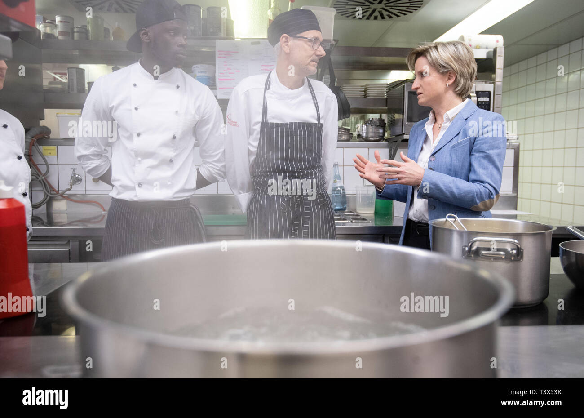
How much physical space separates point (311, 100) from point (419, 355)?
139 cm

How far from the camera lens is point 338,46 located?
2.23 meters

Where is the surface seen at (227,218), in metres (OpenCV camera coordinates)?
(-0.32, 0.05, 2.07)

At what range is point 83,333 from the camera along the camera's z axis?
30 centimetres

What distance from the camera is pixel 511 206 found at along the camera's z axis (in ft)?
8.21

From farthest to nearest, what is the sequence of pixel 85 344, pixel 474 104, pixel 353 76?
1. pixel 353 76
2. pixel 474 104
3. pixel 85 344

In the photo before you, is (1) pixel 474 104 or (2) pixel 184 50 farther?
(2) pixel 184 50

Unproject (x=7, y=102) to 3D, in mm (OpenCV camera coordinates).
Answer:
(-1248, -467, 1838)

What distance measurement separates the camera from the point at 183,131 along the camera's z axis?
1.48 meters

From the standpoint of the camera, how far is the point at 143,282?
42cm

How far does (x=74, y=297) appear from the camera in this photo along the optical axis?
306 millimetres

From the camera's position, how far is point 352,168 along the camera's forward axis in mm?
2402

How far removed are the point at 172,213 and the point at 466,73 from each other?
1.05 m

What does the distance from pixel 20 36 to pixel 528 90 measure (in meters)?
3.96

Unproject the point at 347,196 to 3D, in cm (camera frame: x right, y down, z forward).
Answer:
(32, -7, 240)

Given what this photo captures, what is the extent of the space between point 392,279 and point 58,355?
15.5 inches

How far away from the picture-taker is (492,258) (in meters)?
0.58

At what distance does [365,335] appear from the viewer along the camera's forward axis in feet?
1.50

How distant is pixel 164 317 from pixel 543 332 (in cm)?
49

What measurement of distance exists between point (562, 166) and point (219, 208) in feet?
9.80

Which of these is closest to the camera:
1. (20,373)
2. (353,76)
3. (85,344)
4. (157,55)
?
(85,344)

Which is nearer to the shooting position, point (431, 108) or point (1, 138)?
point (1, 138)
